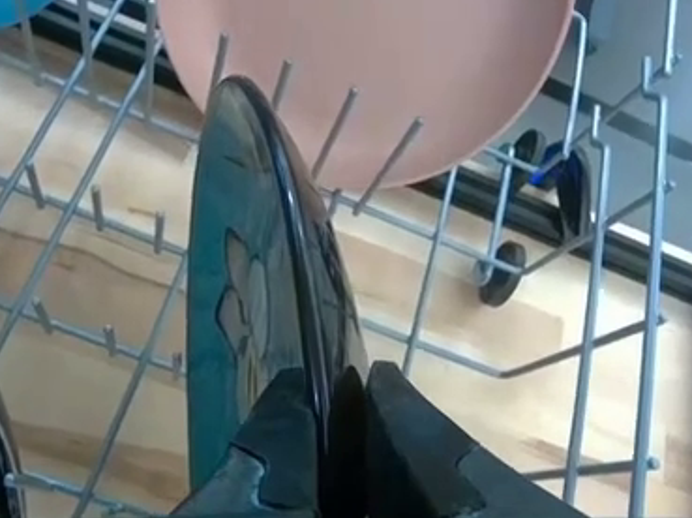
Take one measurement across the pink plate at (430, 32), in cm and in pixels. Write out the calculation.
Actual span: about 18.9 cm
Edges: (179, 74), (546, 74)
Apparent span = 546 - 179 = 367 px
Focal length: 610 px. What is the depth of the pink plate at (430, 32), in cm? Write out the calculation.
Depth = focal length * actual span / apparent span = 610 * 18.9 / 367 = 31.4 cm
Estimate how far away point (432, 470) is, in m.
0.068
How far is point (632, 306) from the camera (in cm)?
43.3
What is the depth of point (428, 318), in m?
0.389
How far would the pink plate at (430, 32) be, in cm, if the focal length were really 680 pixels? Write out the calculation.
Depth = focal length * actual span / apparent span = 680 * 18.9 / 367 = 35.0 cm
